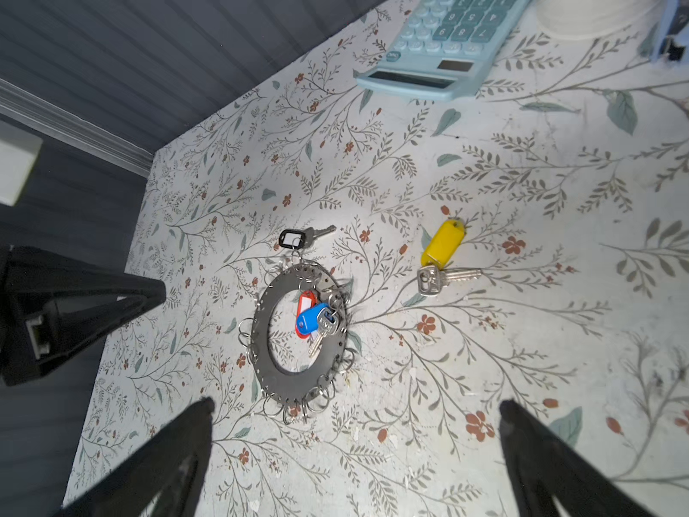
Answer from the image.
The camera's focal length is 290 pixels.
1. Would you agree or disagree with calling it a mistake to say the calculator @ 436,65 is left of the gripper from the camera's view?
agree
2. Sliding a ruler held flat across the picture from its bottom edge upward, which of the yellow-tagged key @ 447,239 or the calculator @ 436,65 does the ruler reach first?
the yellow-tagged key
